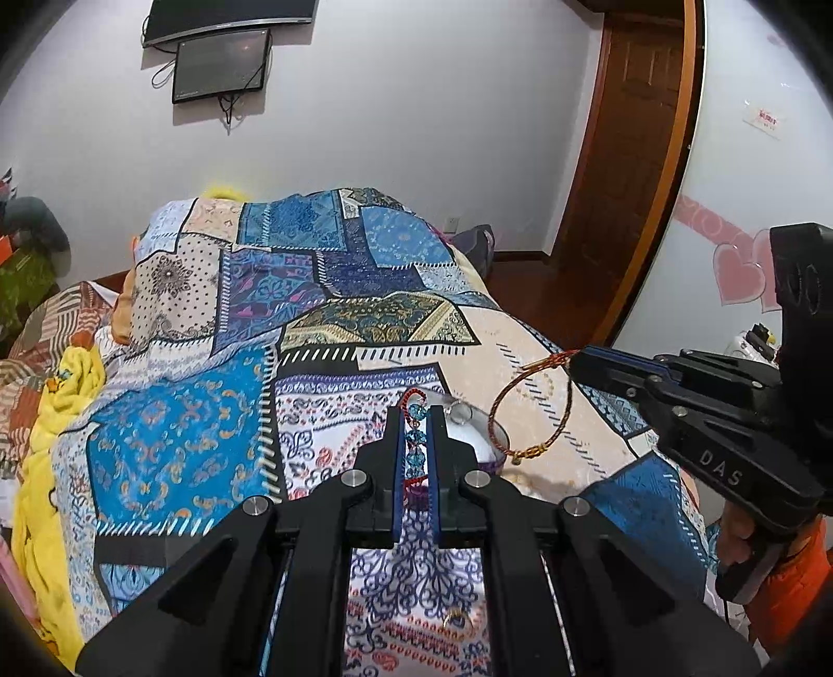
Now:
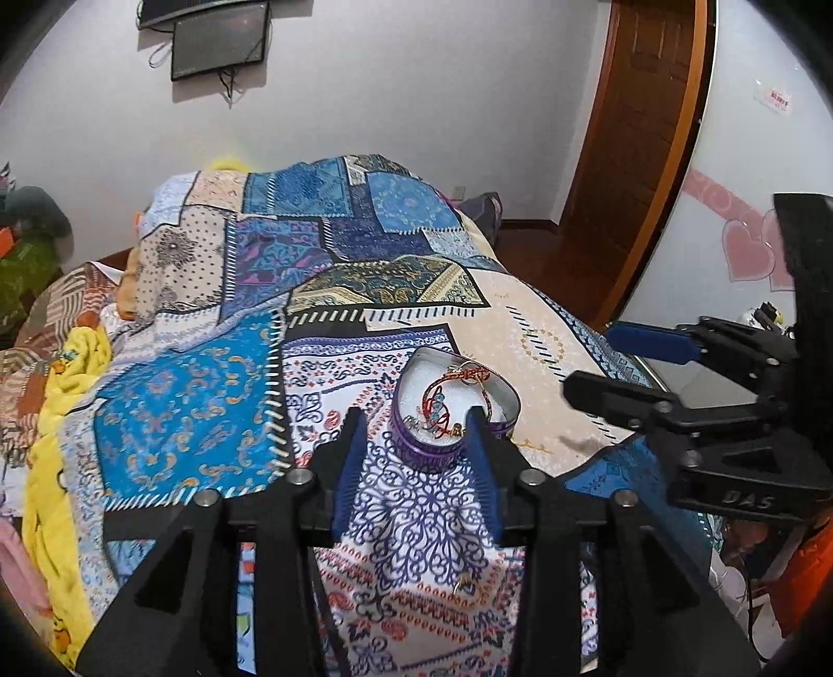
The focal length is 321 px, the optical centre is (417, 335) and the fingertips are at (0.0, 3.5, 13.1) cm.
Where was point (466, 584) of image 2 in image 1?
[456, 617]
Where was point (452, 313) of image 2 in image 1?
[442, 351]
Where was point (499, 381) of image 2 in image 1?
[488, 420]
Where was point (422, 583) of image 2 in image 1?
[412, 616]
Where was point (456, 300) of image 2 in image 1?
[447, 338]
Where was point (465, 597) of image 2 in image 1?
[455, 629]
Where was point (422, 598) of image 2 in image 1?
[412, 630]
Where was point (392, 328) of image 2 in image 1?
[384, 367]
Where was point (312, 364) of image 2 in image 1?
[304, 402]
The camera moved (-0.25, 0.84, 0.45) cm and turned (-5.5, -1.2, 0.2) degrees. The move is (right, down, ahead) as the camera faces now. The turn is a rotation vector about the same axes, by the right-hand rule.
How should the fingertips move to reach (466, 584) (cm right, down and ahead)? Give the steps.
In image 1: (456, 617)
Lens distortion: too large to triangulate
Estimated depth ≈ 15.5 cm
Right of the camera ≈ 3.1 cm
Down from the camera ≈ 15.6 cm
Offset = (right, down, depth) - fingertips = (3.1, 15.6, 15.5) - (0.0, 3.5, 13.1) = (3.1, 12.1, 2.4) cm
Between the fingers? no
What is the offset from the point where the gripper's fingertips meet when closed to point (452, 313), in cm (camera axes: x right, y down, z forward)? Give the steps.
In image 1: (442, 351)
Lens distortion: small
With the camera's turn undone = (442, 351) rotated by (5.5, 1.2, -0.2) degrees = (449, 320)
Disparity in y = 320 - 313 = 7 px, too small to triangulate
Estimated depth ≈ 35.4 cm
Right of the camera = (x - centre x) * depth / focal length = (452 - 417) * 35.4 / 321 = 3.9 cm
Down from the camera = (y - centre y) * depth / focal length = (313 - 335) * 35.4 / 321 = -2.4 cm
Offset = (right, down, depth) - fingertips = (3.9, -2.4, 35.4) - (0.0, 3.5, 13.1) = (3.9, -5.9, 22.3) cm
Between the fingers? no
